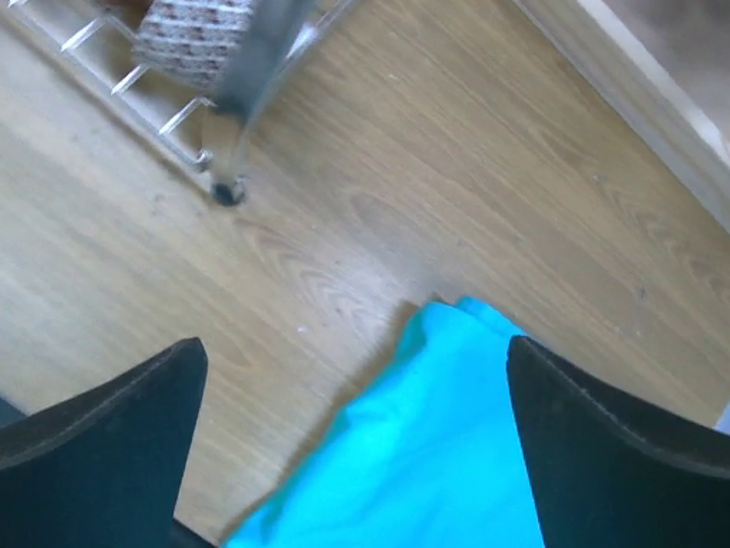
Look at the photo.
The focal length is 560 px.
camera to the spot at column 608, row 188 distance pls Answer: From the look of it, the spot at column 608, row 188 is 46.4 centimeters from the camera.
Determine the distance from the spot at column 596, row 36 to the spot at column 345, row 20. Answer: The spot at column 345, row 20 lies at a distance from the spot at column 596, row 36 of about 19.3 centimeters.
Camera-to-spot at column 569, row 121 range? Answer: The distance from the camera to the spot at column 569, row 121 is 46.0 centimeters.
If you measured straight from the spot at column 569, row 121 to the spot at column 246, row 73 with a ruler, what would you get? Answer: As the crow flies, the spot at column 569, row 121 to the spot at column 246, row 73 is 32.1 centimeters.
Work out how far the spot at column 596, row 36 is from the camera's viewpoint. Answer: The distance between the lens and the spot at column 596, row 36 is 42.1 centimeters.
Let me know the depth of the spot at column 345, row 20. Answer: Measured from the camera, the spot at column 345, row 20 is 42.6 centimeters away.
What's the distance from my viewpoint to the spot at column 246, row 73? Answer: Relative to the camera, the spot at column 246, row 73 sits at a depth of 23.0 centimeters.
